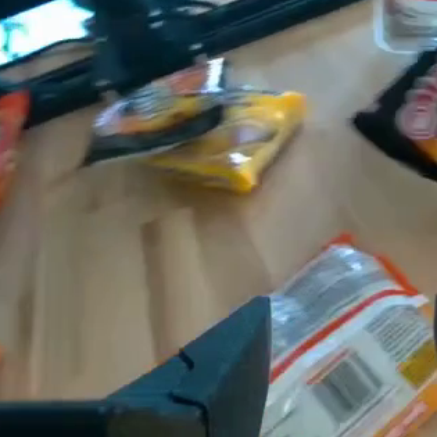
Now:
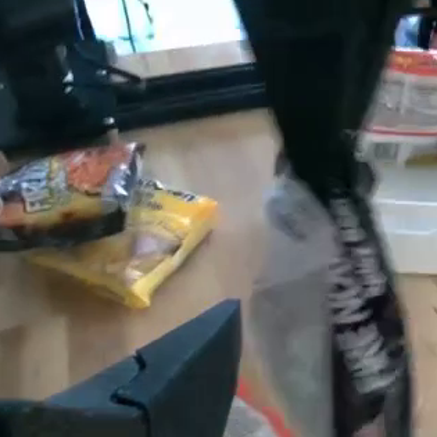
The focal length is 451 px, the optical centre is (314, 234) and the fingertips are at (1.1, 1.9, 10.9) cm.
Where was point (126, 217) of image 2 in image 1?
[223, 111]
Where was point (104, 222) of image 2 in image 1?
[205, 117]
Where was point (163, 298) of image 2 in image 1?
[266, 182]
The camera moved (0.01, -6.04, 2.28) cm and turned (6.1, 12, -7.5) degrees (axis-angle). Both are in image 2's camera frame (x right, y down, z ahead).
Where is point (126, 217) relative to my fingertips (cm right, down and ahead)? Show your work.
Match in image 1: (223, 111)
Lens distortion: small
Corrected for the turn = (223, 111) rotated by (-6.1, -12, 7.5) degrees = (138, 138)
Disparity in y = 138 - 217 = -79 px
Pixels from centre = 138 - 234 = -96 px
Depth = (focal length · move down - pixels from centre · move ahead) / disparity = (451 · (-6.04) - (-96) · 2.28) / (-79) = (-2724.04 - (-218.88)) / (-79) = -2505.16 / (-79) = 31.7 cm
Right of the camera = (x - centre x) · depth / focal length = (126 - 314) · 31.7 / 451 = -13.2 cm
Down from the camera = (y - centre y) · depth / focal length = (217 - 234) · 31.7 / 451 = -1.2 cm
From the fingertips = (right, down, depth) - fingertips = (-13.2, -1.2, 31.7) - (1.1, 1.9, 10.9) = (-14.3, -3.1, 20.8) cm
Between the fingers? no
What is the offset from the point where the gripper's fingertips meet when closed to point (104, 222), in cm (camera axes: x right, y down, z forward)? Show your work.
Match in image 1: (205, 117)
Lens distortion: small
Corrected for the turn = (205, 117) rotated by (-6.1, -12, 7.5) degrees = (117, 140)
Disparity in y = 140 - 222 = -82 px
Pixels from centre = 140 - 234 = -94 px
Depth = (focal length · move down - pixels from centre · move ahead) / disparity = (451 · (-6.04) - (-94) · 2.28) / (-82) = (-2724.04 - (-214.32)) / (-82) = -2509.72 / (-82) = 30.6 cm
Right of the camera ≈ -14.4 cm
Down from the camera ≈ -0.8 cm
From the fingertips = (right, down, depth) - fingertips = (-14.4, -0.8, 30.6) - (1.1, 1.9, 10.9) = (-15.5, -2.7, 19.7) cm
Between the fingers? no
